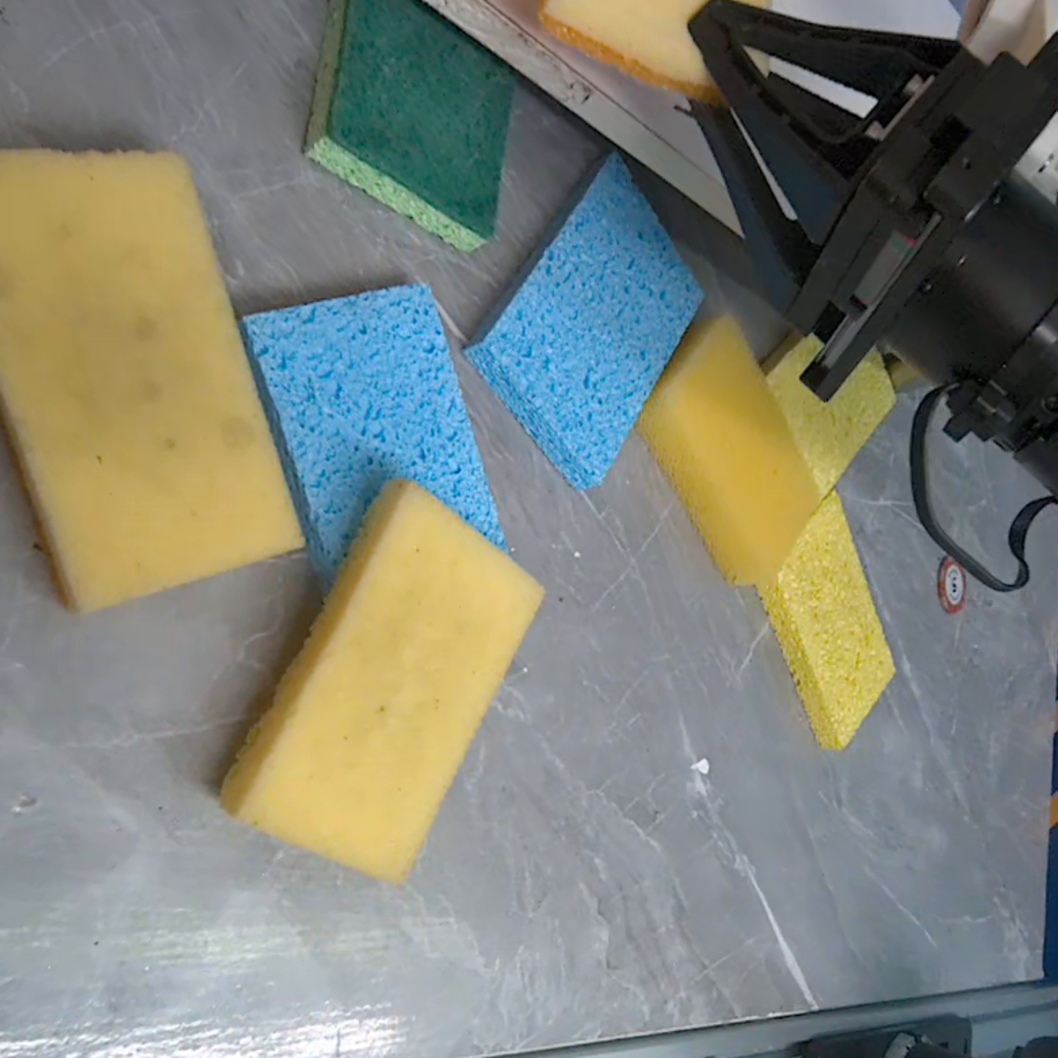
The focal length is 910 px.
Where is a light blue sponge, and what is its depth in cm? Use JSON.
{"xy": [573, 351], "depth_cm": 38.6}
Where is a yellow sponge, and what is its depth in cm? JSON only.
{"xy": [347, 763], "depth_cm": 29.9}
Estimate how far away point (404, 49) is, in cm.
32.6
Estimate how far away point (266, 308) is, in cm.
31.0
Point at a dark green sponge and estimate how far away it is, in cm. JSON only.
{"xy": [411, 119], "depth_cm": 32.8}
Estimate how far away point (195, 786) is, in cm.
29.3
